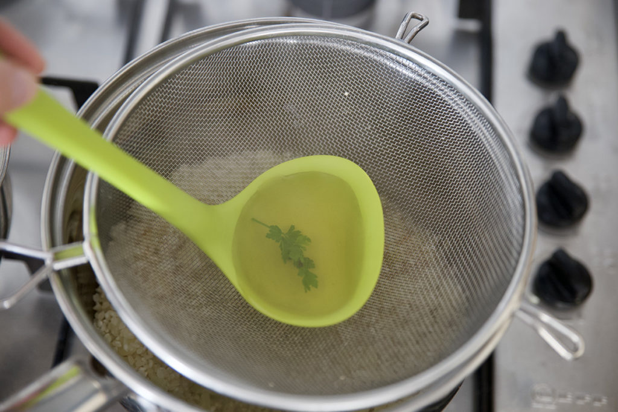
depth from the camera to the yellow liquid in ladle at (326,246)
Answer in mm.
429mm
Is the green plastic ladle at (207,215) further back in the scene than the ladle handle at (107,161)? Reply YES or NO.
YES
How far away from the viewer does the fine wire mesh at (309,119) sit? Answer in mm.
436mm
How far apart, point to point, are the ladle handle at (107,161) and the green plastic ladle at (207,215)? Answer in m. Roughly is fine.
0.07m
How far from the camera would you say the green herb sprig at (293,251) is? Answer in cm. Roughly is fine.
42cm
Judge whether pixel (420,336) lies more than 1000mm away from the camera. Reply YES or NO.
NO
